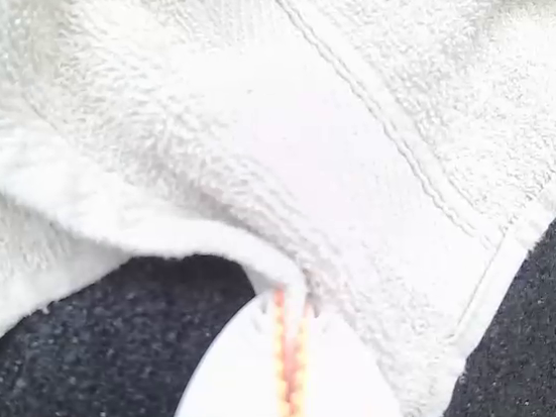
depth of the point at column 129, row 10 = 4.2 in
3D distance between the point at column 64, row 349 and the point at column 129, row 10 = 2.8 in
d(the point at column 52, row 259, the point at column 279, row 129) = 2.2 in
the point at column 371, row 415 depth (from camera) = 4.0 in
